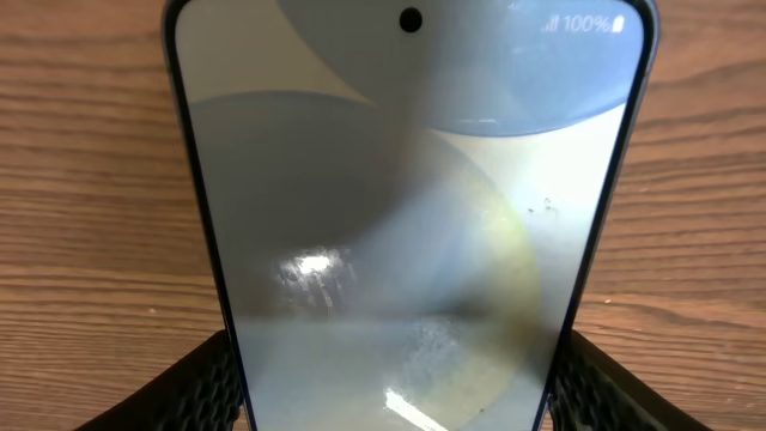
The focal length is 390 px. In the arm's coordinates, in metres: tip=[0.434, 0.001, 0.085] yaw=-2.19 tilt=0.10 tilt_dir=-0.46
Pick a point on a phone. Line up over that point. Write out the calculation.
Phone: pixel (407, 205)
Spot straight below the gripper: (380, 353)
Offset right in the image: about 0.004 m
Offset up in the image: about 0.042 m
Image right, in the arm's axes = (cos(yaw), sin(yaw)) = (cos(-2.19), sin(-2.19)) = (-0.580, -0.814)
Image up, in the arm's axes = (-sin(yaw), cos(yaw)) = (0.814, -0.580)
Move = offset right * image right + offset up * image up = 0.004 * (-0.580, -0.814) + 0.042 * (0.814, -0.580) = (0.032, -0.028) m
Target = tip + move = (0.434, 0.001) + (0.032, -0.028) = (0.466, -0.027) m
Length of the move = sqrt(0.032^2 + (-0.028)^2) = 0.043 m
Lined up before the move (within 0.02 m)? 0.043 >= 0.02, so no
